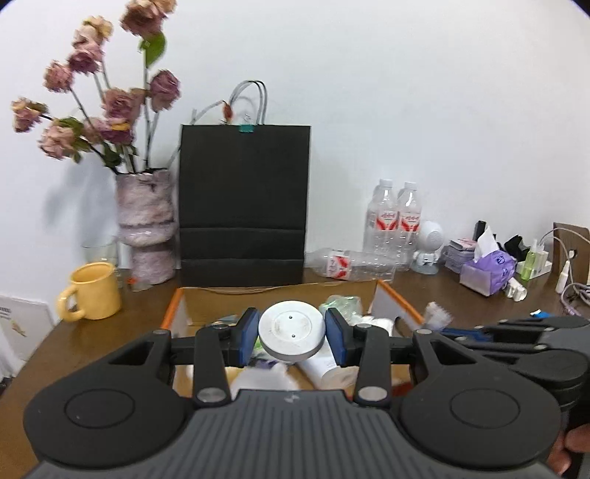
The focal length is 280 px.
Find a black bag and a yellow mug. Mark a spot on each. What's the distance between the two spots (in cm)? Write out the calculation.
Black bag: at (242, 183), depth ≈ 50.8 cm
Yellow mug: at (95, 288), depth ≈ 38.5 cm
Offset in the image plane ≈ 31.5 cm
Depth offset = 50.8 − 38.5 = 12.3 cm
Distance = √(offset in the image plane² + depth offset²) = √(31.5² + 12.3²) = 33.8 cm
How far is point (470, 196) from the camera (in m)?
0.699
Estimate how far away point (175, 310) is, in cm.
34.8
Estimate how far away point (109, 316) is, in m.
0.416
